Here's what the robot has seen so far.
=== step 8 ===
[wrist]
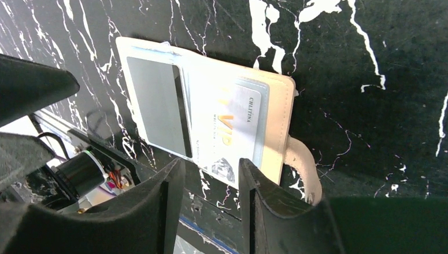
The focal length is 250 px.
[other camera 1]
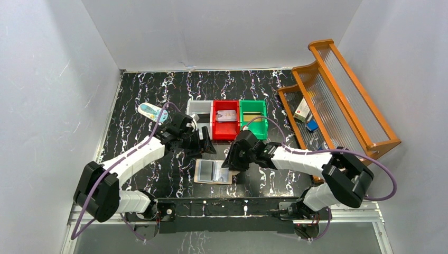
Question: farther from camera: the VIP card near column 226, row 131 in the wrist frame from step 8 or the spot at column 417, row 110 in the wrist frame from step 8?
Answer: VIP card near column 226, row 131 in the wrist frame from step 8

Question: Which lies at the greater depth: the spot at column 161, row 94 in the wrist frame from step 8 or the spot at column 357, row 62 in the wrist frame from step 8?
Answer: spot at column 161, row 94 in the wrist frame from step 8

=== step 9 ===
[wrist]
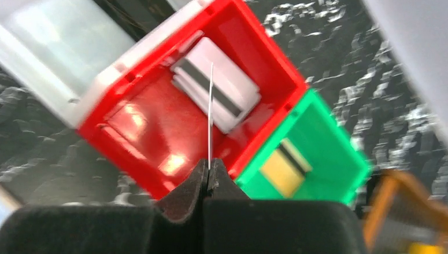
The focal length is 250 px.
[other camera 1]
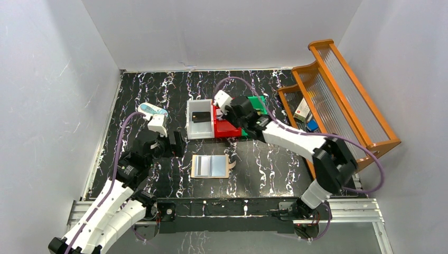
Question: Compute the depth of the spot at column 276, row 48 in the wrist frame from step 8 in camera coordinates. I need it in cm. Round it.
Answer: 14

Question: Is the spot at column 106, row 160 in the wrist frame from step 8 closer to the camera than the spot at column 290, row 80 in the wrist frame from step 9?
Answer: no

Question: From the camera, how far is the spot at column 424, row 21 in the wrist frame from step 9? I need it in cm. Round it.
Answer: 39

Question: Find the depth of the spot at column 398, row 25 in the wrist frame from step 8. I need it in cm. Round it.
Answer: 10

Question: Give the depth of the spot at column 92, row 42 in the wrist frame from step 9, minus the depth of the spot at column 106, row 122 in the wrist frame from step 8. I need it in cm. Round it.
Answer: -8

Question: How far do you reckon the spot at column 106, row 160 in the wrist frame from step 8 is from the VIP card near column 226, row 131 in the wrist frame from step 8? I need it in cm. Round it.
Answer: 29

